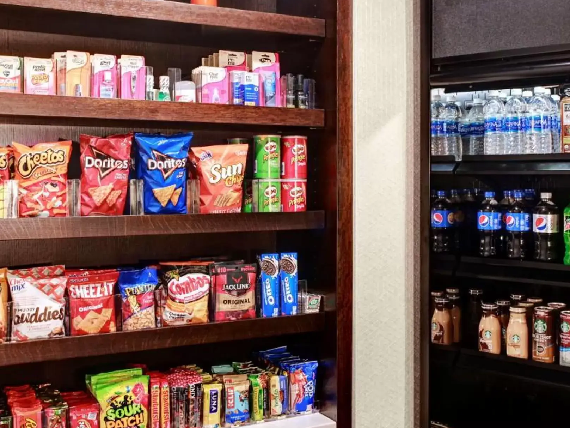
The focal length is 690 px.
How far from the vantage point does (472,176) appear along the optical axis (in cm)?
259

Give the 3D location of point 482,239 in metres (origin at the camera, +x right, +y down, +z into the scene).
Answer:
(0.71, 0.09, 2.42)

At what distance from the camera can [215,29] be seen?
2.24m

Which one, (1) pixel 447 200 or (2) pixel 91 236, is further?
(1) pixel 447 200

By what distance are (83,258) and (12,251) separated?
22 centimetres

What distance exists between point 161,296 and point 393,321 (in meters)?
0.82

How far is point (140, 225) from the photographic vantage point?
6.87 feet

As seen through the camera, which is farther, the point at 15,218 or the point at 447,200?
the point at 447,200

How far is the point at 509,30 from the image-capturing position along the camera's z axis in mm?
2214

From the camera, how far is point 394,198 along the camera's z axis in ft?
7.92

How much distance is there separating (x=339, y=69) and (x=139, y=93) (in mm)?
669

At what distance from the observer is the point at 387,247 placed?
7.90ft

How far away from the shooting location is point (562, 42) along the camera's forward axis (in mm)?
2089

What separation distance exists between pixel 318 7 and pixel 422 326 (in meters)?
1.19

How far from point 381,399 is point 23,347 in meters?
1.20

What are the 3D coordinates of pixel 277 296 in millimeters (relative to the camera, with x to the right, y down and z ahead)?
(-24, 282, 2349)

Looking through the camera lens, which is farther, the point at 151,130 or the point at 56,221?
the point at 151,130

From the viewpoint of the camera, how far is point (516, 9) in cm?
220

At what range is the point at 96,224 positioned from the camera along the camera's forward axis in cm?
204

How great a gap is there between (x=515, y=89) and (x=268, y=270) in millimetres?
1080

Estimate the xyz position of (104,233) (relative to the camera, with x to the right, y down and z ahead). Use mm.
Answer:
(-532, 57, 2058)
